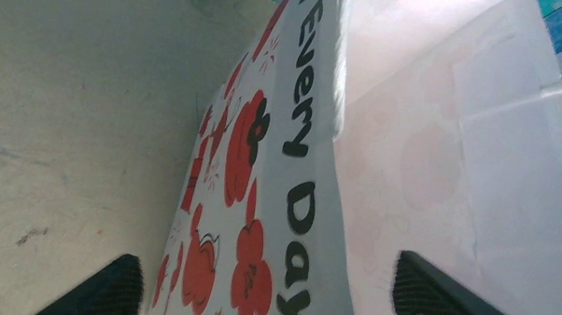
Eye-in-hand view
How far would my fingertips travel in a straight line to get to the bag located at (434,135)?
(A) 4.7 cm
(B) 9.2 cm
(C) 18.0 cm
(C)
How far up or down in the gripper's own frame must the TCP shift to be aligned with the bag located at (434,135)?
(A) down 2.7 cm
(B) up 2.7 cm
(A)
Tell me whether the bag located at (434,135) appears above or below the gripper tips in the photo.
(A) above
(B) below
(A)
